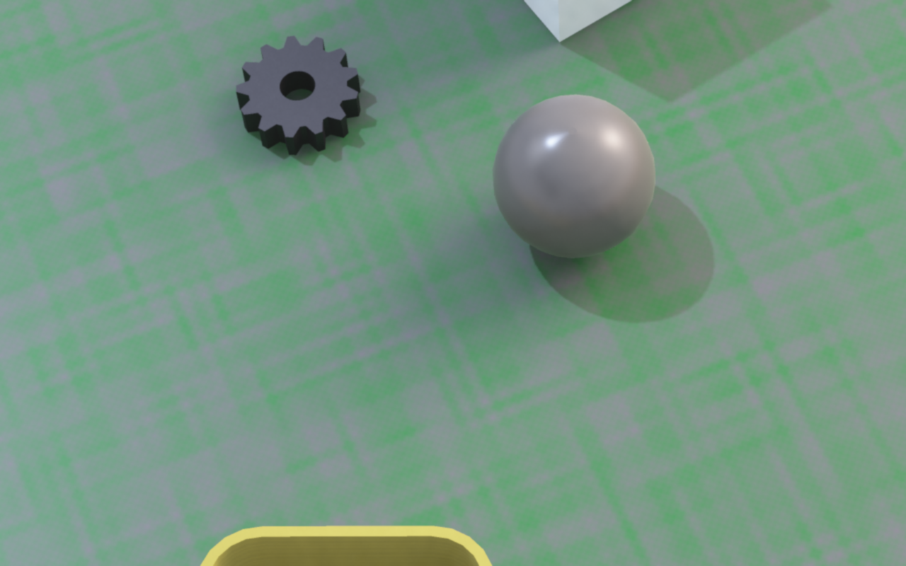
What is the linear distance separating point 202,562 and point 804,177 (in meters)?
0.199

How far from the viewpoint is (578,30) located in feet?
2.525

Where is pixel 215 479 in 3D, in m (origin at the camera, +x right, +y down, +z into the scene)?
(-0.061, 0.050, 0.706)

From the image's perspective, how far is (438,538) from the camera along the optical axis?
0.665 meters

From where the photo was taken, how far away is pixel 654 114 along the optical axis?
29.74 inches

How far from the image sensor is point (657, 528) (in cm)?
69.2

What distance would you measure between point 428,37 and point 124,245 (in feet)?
0.346

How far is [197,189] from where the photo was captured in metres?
0.751

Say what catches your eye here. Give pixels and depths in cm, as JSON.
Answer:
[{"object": "ball", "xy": [573, 176], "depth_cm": 70.0}]

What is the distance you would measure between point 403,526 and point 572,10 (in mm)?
170

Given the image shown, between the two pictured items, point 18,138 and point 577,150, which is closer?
point 577,150

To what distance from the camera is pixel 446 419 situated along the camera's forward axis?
0.711m

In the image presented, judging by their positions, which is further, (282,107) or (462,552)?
(282,107)

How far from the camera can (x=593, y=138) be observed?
702 mm

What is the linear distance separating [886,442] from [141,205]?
0.211 m

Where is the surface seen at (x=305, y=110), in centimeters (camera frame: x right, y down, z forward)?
(-4.0, -4.7, 75.2)

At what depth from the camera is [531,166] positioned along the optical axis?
2.307 ft

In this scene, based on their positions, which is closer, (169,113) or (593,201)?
(593,201)
